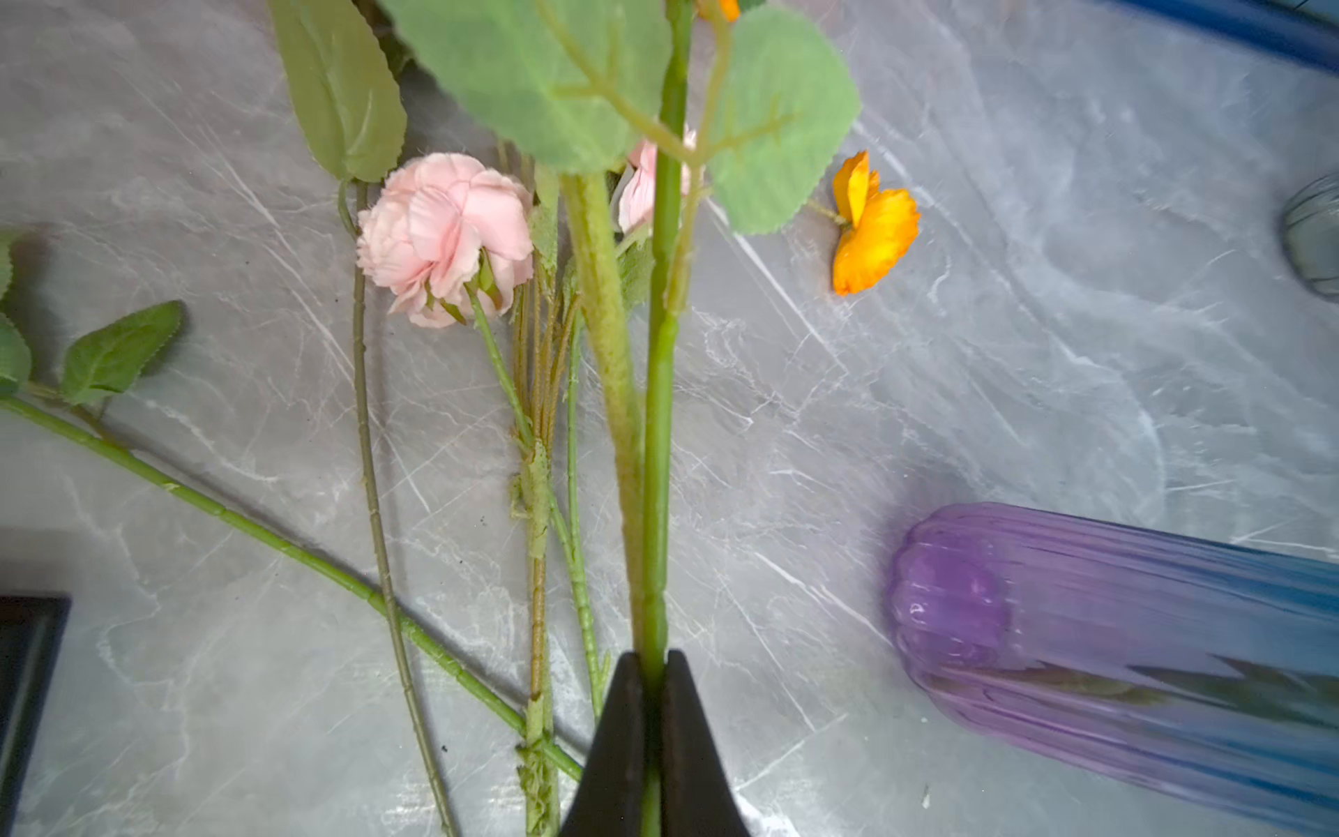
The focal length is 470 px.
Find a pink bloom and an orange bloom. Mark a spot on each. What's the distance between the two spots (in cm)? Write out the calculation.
Pink bloom: at (448, 210), depth ~ 19.4 cm
Orange bloom: at (881, 234), depth ~ 27.2 cm
Gap in the image plane ~ 21.8 cm
Depth gap = 27.2 - 19.4 = 7.8 cm
Straight-line distance = sqrt(gap in the image plane**2 + depth gap**2) = sqrt(21.8**2 + 7.8**2) = 23.2 cm
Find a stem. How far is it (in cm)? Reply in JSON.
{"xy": [114, 451], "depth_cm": 19.0}
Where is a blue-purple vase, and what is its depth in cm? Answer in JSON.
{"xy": [1141, 652], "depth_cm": 15.8}
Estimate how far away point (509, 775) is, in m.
0.210
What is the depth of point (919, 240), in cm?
30.9
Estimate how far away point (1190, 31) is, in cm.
41.2
